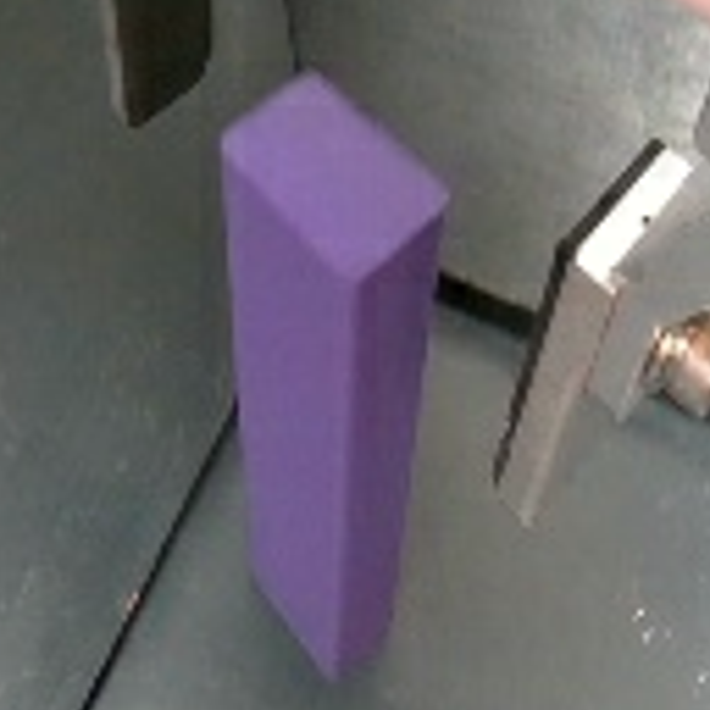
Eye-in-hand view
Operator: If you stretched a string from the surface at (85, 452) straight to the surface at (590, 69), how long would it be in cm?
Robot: Somewhere around 15.2 cm.
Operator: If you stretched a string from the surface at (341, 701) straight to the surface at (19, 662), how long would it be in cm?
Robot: Somewhere around 7.2 cm.
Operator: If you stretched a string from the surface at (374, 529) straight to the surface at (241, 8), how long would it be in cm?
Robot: Somewhere around 12.9 cm.
